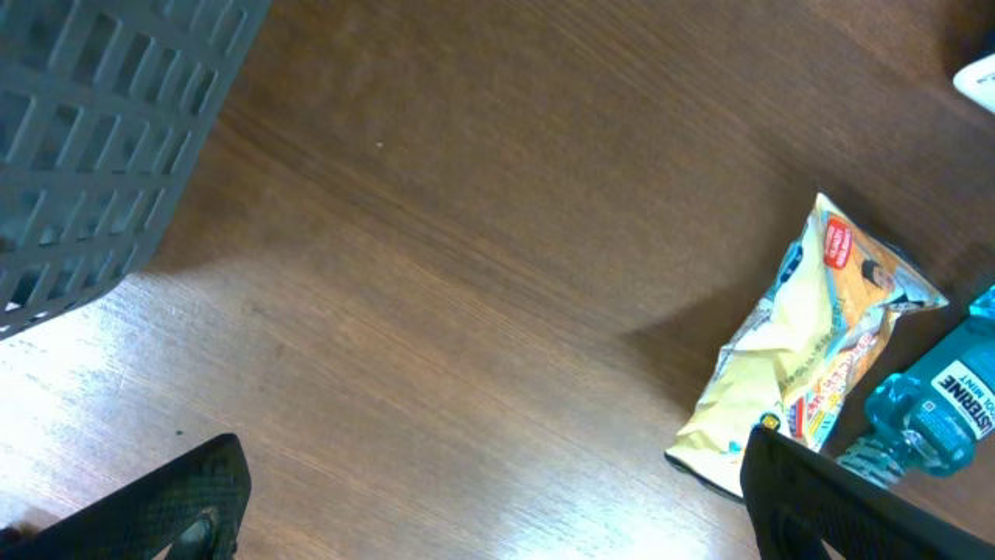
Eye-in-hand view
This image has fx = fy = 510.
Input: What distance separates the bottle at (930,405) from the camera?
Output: around 335 millimeters
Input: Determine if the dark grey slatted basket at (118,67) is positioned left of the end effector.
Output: yep
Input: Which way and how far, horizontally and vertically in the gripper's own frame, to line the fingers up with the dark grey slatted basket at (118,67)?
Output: left 150 millimeters; up 61 millimeters
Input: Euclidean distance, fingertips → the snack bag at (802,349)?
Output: around 299 millimeters
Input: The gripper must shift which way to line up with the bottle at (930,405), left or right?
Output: right
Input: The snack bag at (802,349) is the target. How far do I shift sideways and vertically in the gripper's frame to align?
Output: right 195 millimeters; down 108 millimeters
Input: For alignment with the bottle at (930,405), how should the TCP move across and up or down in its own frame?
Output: right 290 millimeters; down 150 millimeters
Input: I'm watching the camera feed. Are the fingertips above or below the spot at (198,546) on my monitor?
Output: above
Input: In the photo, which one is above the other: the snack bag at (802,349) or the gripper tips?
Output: the snack bag at (802,349)
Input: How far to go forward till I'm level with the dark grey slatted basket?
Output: around 144 millimeters
